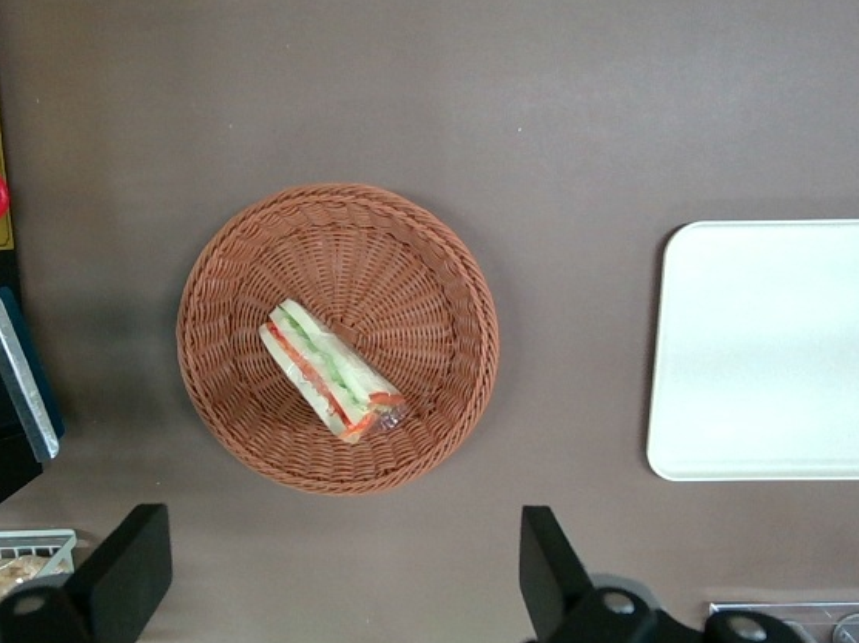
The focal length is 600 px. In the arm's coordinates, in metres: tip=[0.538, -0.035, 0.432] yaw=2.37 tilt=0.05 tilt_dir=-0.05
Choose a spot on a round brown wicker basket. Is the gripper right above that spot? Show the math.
Round brown wicker basket: pixel (421, 253)
Spot straight below the gripper: (394, 292)
Gap right in the image ≈ 0.025 m
Gap up in the image ≈ 0.037 m
Image right, in the arm's axes = (cos(yaw), sin(yaw)) = (cos(2.37), sin(2.37)) = (-0.717, 0.697)
Image up, in the arm's axes = (-sin(yaw), cos(yaw)) = (-0.697, -0.717)
Move = gap right * image right + gap up * image up = 0.025 * (-0.717, 0.697) + 0.037 * (-0.697, -0.717) = (-0.044, -0.009) m
New position = tip + move = (0.538, -0.035) + (-0.044, -0.009) = (0.494, -0.044) m
Distance to move = sqrt((-0.044)^2 + (-0.009)^2) = 0.045 m
Lined up (within 0.02 m)? 0.045 >= 0.02, so no
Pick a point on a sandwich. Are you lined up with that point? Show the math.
Sandwich: pixel (330, 375)
Spot straight below the gripper: (394, 292)
Gap right in the image ≈ -0.052 m
Gap up in the image ≈ -0.059 m
Image right, in the arm's axes = (cos(yaw), sin(yaw)) = (cos(2.37), sin(2.37)) = (-0.717, 0.697)
Image up, in the arm's axes = (-sin(yaw), cos(yaw)) = (-0.697, -0.717)
Move = gap right * image right + gap up * image up = -0.052 * (-0.717, 0.697) + (-0.059) * (-0.697, -0.717) = (0.078, 0.006) m
New position = tip + move = (0.538, -0.035) + (0.078, 0.006) = (0.616, -0.029) m
Distance to move = sqrt(0.078^2 + 0.006^2) = 0.078 m
Lined up (within 0.02 m)? 0.078 >= 0.02, so no
